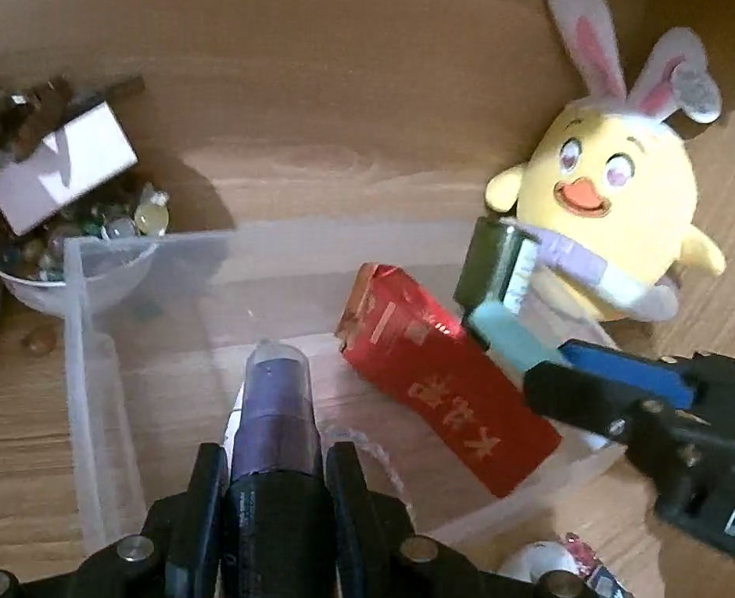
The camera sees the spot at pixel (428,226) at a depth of 0.275 metres.
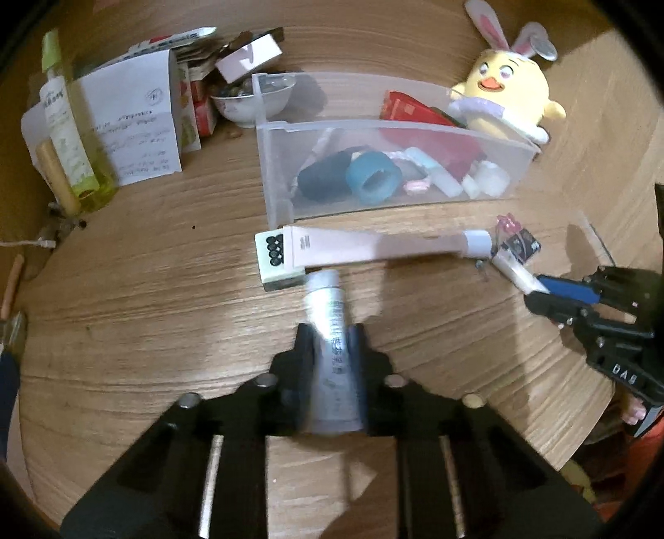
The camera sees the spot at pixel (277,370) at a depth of 0.086 metres.
